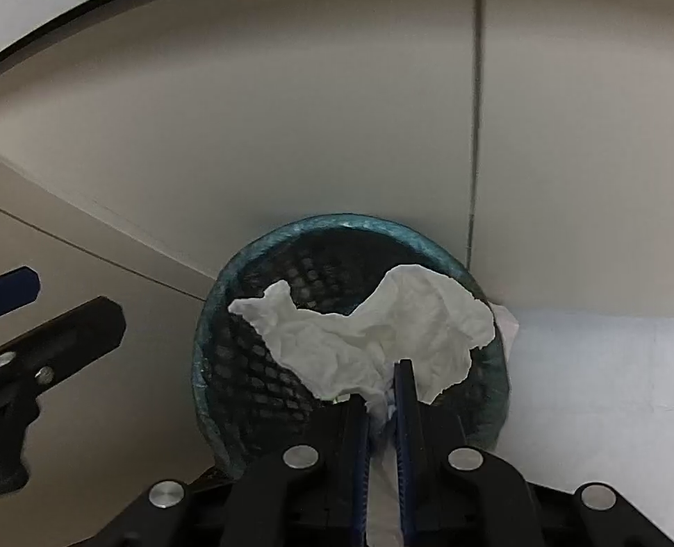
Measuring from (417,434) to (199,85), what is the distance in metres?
0.18

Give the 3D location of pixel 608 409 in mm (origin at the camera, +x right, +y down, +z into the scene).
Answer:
(522, 271, 685)

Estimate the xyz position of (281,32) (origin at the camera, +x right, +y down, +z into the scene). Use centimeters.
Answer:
(-2.4, -9.5, 15.0)

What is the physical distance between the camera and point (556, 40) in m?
0.13

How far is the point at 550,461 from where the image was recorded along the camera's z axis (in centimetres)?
69.6

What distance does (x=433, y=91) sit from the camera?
0.572 ft

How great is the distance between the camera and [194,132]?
0.772ft

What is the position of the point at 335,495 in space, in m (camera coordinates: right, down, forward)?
(-0.001, 0.041, 0.071)

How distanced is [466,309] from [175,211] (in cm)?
32.0

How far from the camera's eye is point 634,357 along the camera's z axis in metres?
0.69

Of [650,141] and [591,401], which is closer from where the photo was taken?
[650,141]

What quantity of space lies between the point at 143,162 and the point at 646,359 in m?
0.89

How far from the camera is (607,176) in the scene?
0.682 ft

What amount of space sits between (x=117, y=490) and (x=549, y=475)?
75.0cm

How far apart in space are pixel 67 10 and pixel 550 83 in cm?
19.4

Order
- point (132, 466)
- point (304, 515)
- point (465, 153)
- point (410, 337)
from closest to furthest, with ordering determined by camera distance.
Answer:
point (304, 515), point (410, 337), point (465, 153), point (132, 466)

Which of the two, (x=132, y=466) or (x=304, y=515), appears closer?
(x=304, y=515)

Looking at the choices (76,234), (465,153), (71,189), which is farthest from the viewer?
(76,234)

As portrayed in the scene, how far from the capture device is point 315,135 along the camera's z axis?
0.23 m

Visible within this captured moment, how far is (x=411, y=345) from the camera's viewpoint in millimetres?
134

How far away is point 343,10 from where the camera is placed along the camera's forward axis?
0.13 metres

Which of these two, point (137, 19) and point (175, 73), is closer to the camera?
point (137, 19)

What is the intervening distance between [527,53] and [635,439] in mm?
842
